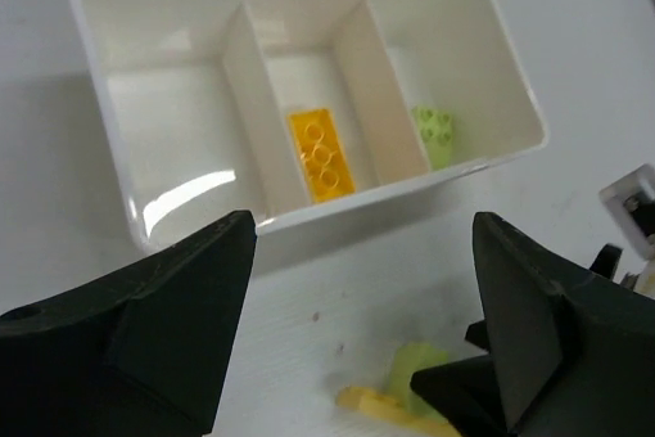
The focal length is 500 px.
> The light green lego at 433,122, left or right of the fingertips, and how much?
About 4.1 cm right.
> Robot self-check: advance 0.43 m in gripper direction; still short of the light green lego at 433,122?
nope
